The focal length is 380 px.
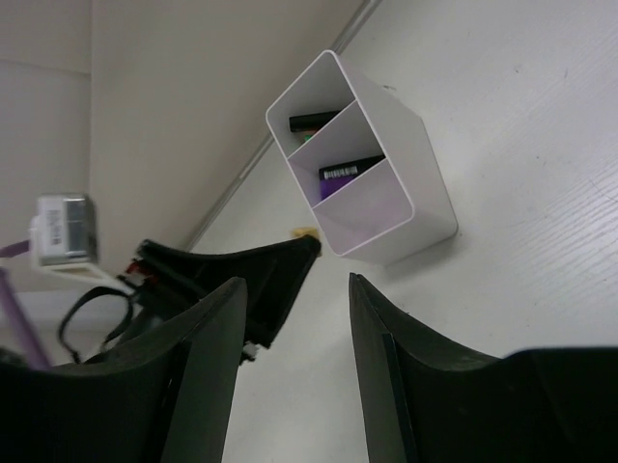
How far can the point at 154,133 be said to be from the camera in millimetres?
580

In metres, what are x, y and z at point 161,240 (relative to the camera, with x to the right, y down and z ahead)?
(-0.312, 0.013, 0.797)

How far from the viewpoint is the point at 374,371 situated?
94 millimetres

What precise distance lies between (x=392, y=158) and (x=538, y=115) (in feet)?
0.421

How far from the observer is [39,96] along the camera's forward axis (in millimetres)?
494

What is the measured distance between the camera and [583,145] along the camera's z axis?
11.04 inches

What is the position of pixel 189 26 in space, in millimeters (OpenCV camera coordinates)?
(-151, -259, 471)

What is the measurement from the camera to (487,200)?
1.078 ft

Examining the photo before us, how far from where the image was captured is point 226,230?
2.218 feet

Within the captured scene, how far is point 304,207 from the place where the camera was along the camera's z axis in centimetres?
51.8

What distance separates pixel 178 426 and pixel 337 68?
0.321 meters

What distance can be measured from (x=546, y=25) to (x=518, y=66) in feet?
0.118

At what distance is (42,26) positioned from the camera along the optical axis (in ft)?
1.398

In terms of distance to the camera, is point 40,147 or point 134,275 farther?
point 40,147

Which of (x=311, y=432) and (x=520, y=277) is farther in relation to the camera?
(x=311, y=432)

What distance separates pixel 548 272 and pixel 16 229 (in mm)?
800

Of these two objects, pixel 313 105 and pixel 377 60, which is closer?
pixel 313 105
